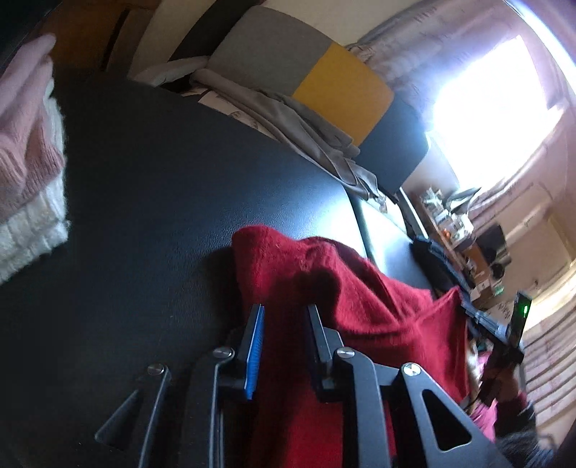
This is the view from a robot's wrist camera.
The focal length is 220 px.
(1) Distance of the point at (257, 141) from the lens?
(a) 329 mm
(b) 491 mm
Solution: (a) 329 mm
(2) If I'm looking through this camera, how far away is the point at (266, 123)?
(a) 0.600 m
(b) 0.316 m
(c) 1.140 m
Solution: (a) 0.600 m
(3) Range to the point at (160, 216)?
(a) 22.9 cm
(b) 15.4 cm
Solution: (b) 15.4 cm
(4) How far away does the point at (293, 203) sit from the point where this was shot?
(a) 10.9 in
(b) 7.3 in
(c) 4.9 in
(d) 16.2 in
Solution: (a) 10.9 in
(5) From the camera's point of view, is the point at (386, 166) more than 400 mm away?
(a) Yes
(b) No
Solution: (a) Yes
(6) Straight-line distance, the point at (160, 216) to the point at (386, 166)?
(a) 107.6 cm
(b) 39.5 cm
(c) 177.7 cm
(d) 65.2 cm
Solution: (a) 107.6 cm
